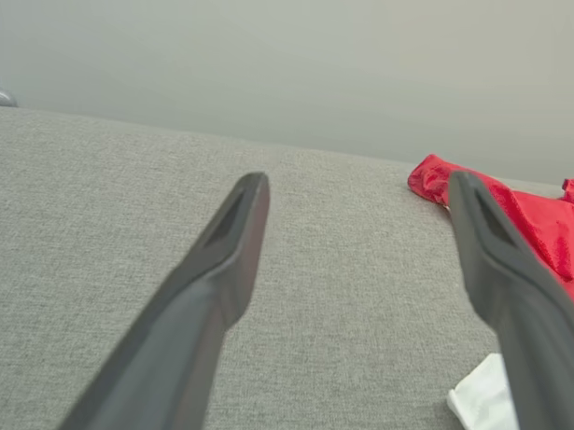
For this image, determine the depth of pixel (102,420). (Unit: centimetres) Digits only.
6.1
Estimate how far from the lens pixel (294,325) is. (Unit: centimetres) Digits only.
26.2
From where this photo was taken, how far away is pixel (534,39) in centimetres? Digits only.
57.8
Less than 200 centimetres from the camera: is that where pixel (77,102) is?
Yes.
